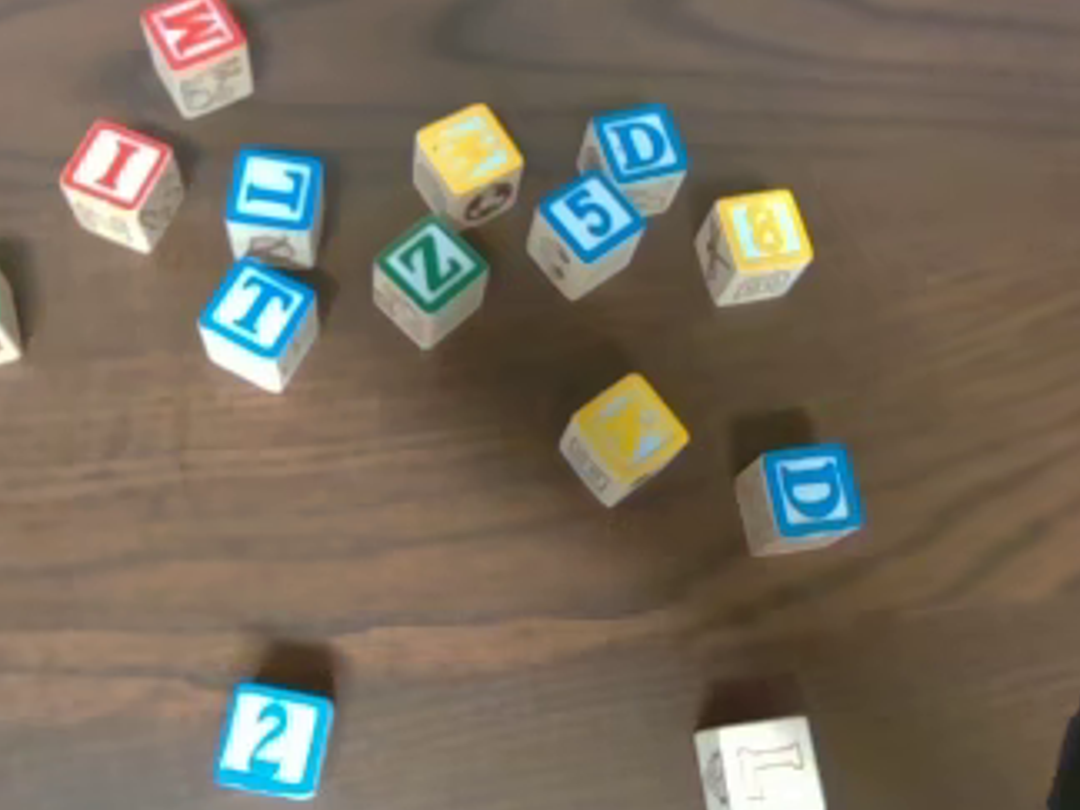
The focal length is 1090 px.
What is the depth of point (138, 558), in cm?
36.6
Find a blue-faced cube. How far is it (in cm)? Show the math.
Location: (275, 741)
Endpoints: (223, 731), (324, 751)
Size in pixels = sqrt((324 - 223)**2 + (751 - 731)**2) = 103 px
Physical size ~ 3.1 cm
Depth = focal length * physical size / size in pixels = 1090 * 3.1 / 103 = 32.8 cm
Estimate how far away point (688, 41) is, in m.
0.456
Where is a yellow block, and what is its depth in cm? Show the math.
Location: (761, 225)
Endpoints: (752, 193), (777, 269)
Size in pixels = sqrt((777 - 752)**2 + (269 - 193)**2) = 80 px
Physical size ~ 3.0 cm
Depth = focal length * physical size / size in pixels = 1090 * 3.0 / 80 = 40.9 cm
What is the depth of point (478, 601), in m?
0.374
